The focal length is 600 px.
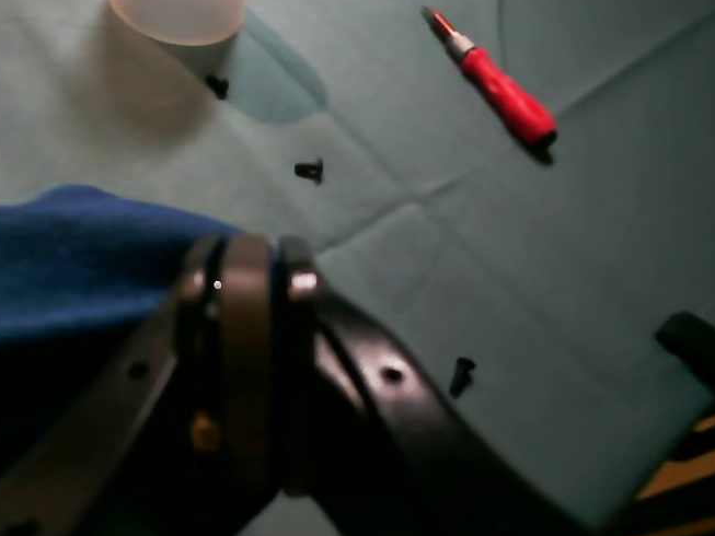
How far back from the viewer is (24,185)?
0.25 metres

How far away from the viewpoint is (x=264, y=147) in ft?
1.06

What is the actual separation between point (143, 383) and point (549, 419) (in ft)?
0.78

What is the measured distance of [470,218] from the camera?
345 mm

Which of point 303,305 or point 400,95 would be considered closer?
point 303,305

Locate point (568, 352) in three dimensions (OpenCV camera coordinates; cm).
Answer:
(10.1, 4.2, 31.1)

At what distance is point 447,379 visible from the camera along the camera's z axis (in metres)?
0.27

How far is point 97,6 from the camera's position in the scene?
346 mm

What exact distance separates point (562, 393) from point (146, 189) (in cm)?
21.7

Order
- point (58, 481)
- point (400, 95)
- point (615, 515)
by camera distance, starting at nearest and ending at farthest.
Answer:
point (58, 481), point (615, 515), point (400, 95)

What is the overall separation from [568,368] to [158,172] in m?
0.22

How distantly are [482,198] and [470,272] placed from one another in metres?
0.06

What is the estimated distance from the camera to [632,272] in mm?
366

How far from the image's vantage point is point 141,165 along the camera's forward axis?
0.28 metres

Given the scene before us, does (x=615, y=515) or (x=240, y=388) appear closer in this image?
(x=240, y=388)

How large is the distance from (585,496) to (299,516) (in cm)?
12.6

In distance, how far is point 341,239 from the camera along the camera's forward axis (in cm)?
30.1

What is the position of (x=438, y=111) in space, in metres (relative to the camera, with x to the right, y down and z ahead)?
(0.048, -0.097, 0.396)

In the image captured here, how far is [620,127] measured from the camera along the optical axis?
17.96 inches

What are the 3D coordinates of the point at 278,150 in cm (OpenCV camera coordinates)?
(-4.3, -6.3, 32.5)

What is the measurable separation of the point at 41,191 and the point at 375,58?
0.24 m

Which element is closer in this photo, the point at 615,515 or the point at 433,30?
the point at 615,515

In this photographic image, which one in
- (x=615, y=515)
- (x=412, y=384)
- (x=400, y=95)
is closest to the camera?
(x=412, y=384)
